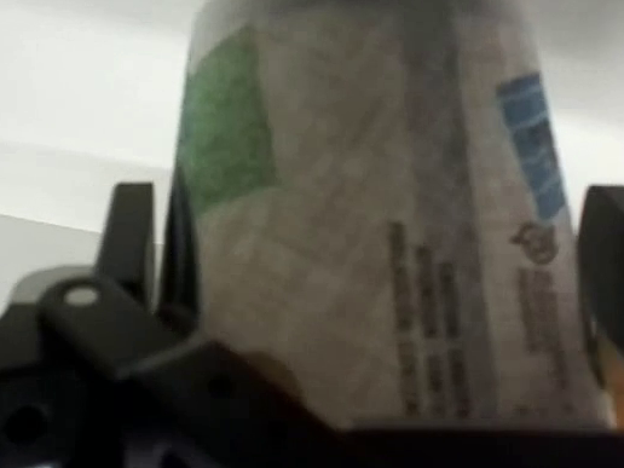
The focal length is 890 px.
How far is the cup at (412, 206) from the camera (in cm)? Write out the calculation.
Real span ≈ 5.9 cm
Endpoints: (190, 252), (561, 176)
Span in pixels = √((561 - 190)² + (252 - 176)²) = 379 px
Distance from the camera = focal length × real span / span in pixels = 890 × 5.9 / 379 = 13.9 cm
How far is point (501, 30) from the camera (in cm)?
14.4
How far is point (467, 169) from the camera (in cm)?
13.2
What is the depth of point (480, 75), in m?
0.139
